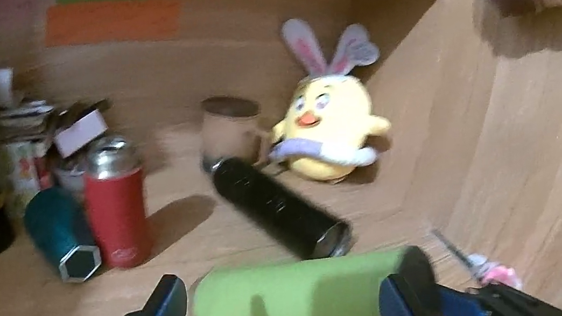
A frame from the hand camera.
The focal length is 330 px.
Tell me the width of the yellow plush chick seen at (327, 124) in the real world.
16.0 cm

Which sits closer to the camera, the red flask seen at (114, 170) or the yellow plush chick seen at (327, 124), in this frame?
the red flask

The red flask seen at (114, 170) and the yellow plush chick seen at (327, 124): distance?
32.6 cm

